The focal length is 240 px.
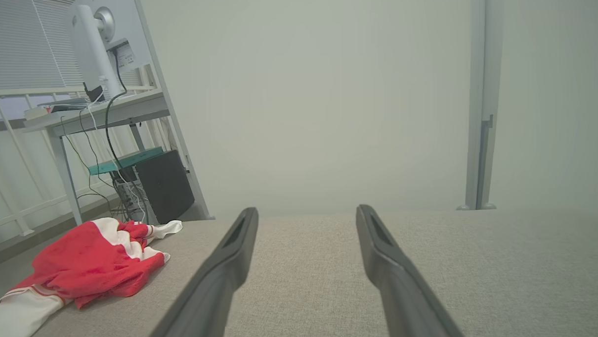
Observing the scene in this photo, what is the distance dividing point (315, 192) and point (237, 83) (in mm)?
442

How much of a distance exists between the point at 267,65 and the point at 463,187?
2.277ft

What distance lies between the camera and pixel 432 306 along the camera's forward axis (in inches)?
2.36

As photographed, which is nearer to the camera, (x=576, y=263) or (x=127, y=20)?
(x=576, y=263)

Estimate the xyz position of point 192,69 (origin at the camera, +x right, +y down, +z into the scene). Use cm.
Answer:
(-36.1, -33.3, 86.1)

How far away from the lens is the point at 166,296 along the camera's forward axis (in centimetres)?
35.0

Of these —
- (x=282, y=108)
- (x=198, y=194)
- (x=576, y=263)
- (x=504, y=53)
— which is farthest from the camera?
(x=198, y=194)

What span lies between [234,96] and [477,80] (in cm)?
70.4

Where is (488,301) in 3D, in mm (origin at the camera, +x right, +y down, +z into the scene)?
(208, 144, 245)

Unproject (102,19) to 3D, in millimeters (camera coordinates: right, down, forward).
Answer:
(-822, -623, 1061)

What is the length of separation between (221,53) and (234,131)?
9.73 inches

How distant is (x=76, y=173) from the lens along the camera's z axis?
2.261 meters

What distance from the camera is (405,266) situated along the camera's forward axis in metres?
0.072

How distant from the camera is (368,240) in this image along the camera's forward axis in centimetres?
8.5

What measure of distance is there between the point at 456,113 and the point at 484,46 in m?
0.164

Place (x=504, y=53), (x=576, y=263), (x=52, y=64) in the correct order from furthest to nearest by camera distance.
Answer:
(x=52, y=64)
(x=504, y=53)
(x=576, y=263)

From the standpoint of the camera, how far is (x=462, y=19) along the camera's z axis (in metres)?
0.606

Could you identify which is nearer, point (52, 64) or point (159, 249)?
point (159, 249)

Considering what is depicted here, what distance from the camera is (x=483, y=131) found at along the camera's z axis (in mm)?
655

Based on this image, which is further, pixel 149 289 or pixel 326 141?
pixel 326 141

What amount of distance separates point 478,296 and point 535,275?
0.085m

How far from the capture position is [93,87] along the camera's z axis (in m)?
1.308

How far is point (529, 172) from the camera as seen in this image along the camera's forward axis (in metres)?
0.642
